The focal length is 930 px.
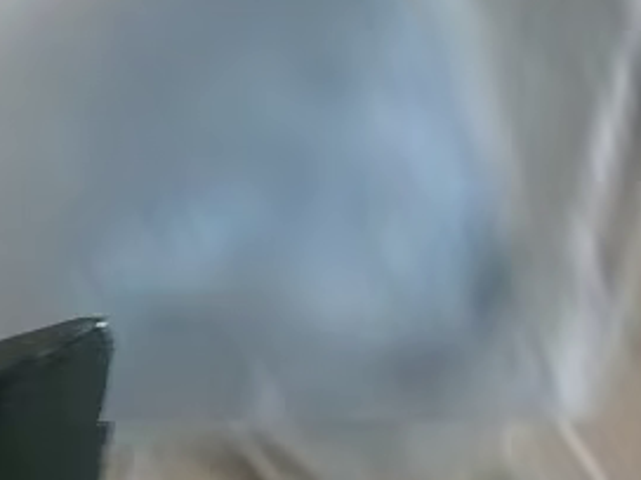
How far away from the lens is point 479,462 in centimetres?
19.5

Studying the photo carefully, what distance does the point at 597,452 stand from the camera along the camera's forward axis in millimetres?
200

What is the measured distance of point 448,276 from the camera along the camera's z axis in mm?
225

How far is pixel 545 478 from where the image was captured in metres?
0.195

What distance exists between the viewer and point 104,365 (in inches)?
3.92
